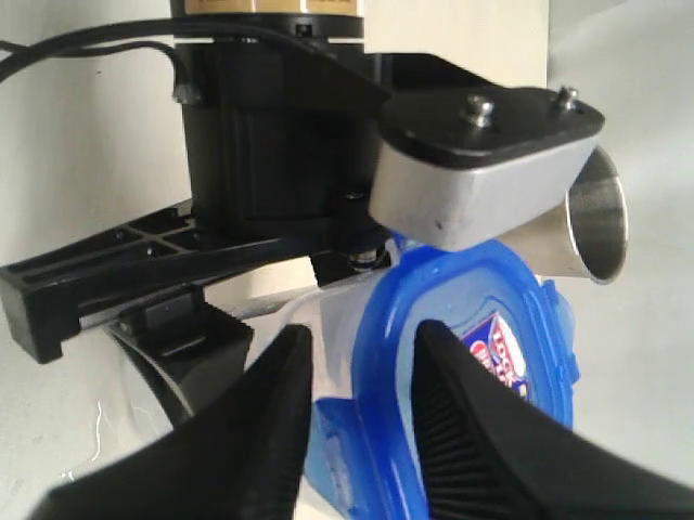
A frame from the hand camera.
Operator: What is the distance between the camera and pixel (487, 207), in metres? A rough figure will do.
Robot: 0.10 metres.
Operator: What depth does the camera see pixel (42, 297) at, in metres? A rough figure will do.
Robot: 0.11 metres.
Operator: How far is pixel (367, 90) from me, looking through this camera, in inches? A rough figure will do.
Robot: 5 inches.
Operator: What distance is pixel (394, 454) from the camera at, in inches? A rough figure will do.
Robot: 4 inches.
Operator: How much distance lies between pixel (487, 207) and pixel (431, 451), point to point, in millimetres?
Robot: 47 millimetres.
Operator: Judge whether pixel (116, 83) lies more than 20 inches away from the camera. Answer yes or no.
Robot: No.
